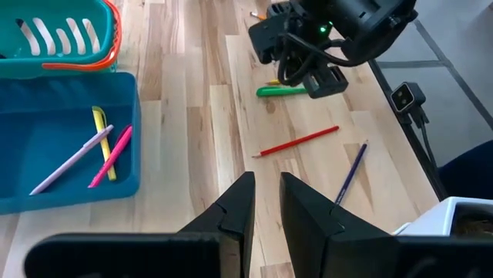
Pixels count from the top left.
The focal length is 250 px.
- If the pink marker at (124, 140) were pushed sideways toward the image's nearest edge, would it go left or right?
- left
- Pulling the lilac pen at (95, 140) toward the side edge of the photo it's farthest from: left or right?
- right
